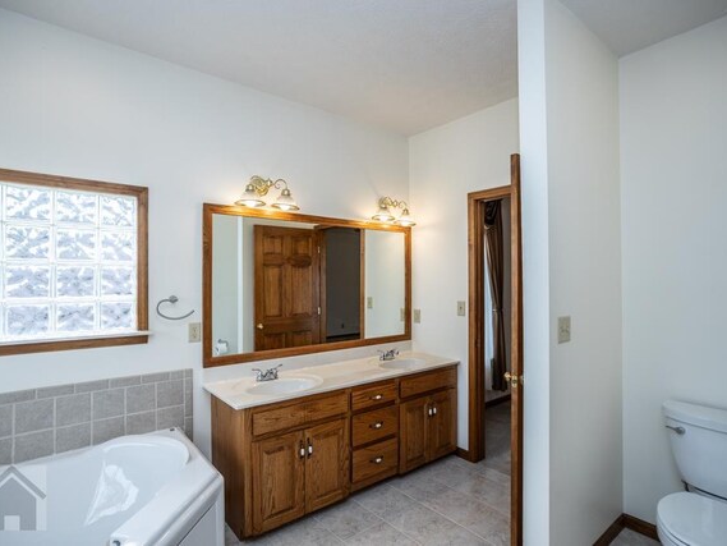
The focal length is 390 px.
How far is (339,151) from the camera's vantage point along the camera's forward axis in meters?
3.13

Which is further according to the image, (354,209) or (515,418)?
(354,209)

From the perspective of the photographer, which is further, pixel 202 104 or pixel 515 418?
pixel 202 104

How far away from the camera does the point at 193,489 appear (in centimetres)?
161

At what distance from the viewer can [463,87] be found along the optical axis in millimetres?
2655

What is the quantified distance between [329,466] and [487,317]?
8.51 ft

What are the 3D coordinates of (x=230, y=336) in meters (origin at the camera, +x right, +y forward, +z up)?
(-0.86, 2.53, -0.41)

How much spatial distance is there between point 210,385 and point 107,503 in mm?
719

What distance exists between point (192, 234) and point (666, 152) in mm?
2732

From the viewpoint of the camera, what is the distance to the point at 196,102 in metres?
2.43

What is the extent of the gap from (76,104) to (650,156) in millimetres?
3099

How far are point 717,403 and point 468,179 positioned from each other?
2.06 meters

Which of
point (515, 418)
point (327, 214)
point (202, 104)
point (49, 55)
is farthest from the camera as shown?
point (327, 214)

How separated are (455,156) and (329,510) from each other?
2740 mm

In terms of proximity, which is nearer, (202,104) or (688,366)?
(688,366)

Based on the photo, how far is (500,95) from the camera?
9.14 ft

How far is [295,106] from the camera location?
2878mm

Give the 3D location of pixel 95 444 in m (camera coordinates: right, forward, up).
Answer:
(-1.39, 2.04, -0.89)

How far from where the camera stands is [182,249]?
2363 millimetres

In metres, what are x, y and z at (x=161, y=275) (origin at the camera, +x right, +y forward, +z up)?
(-1.17, 2.28, -0.02)

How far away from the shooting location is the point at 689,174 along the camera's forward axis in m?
2.04

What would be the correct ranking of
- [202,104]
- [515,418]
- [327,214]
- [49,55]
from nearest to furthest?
[515,418] < [49,55] < [202,104] < [327,214]

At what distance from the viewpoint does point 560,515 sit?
175 cm
